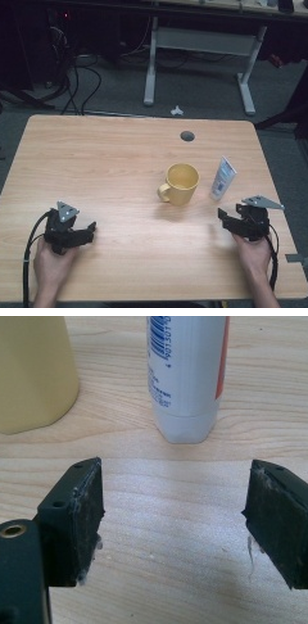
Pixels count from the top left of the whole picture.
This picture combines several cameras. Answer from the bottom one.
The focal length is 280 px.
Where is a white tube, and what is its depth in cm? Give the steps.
Position in the image: (187, 374)
Endpoints: (148, 380), (223, 380)
Size in pixels = 223 - 148 = 75 px
Actual size: about 3.5 cm
Depth = focal length * actual size / size in pixels = 280 * 3.5 / 75 = 13.1 cm
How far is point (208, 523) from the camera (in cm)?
13.7
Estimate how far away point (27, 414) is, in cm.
16.6
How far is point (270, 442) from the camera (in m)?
0.16
